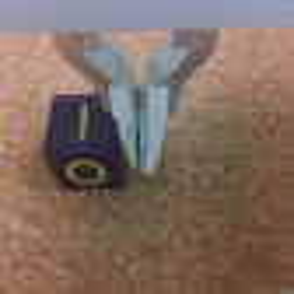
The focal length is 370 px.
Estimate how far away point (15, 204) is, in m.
0.19
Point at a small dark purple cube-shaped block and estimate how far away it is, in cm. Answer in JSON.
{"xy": [82, 148], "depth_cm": 16.0}
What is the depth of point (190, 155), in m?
0.20
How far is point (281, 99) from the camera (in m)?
0.23
